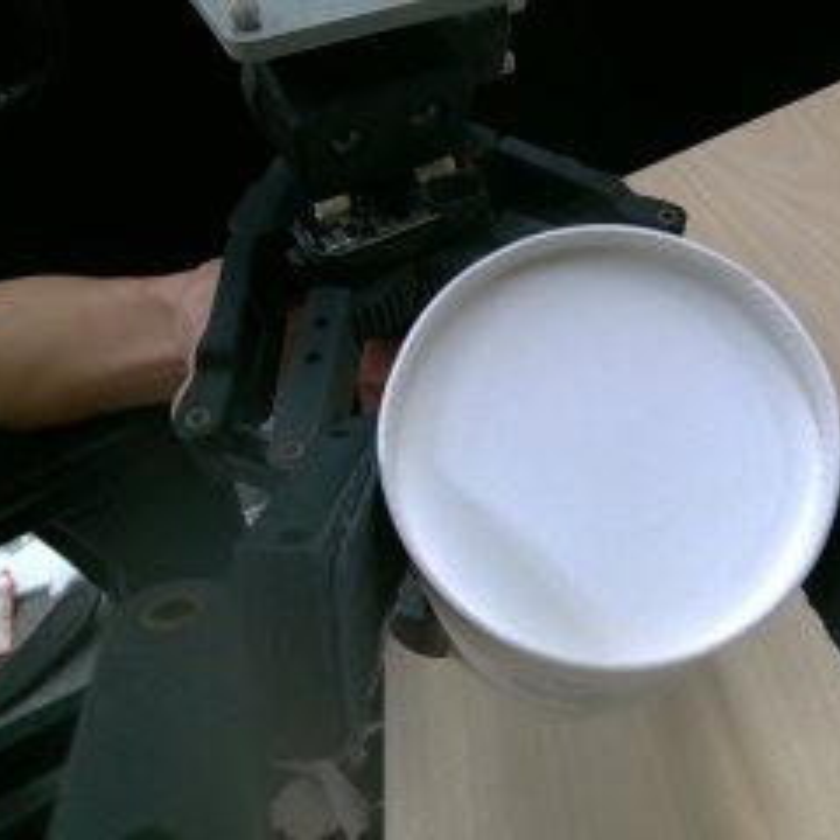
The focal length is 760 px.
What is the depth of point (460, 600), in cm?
7.9
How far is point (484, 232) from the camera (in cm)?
19.1
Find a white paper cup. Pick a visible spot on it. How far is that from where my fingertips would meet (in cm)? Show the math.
Where the fingertips would meet: at (590, 477), depth ≈ 11.2 cm
White paper cup: at (610, 418), depth ≈ 8.6 cm
Ahead = object depth - fingertip depth = 8.6 - 11.2 = -2.6 cm
Right of the fingertips ≈ 0.0 cm
Down from the fingertips ≈ -0.9 cm
Distance = √(ahead² + right² + down²) = √((-2.6)² + 0.0² + (-0.9)²) = 2.8 cm
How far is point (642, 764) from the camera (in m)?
0.209
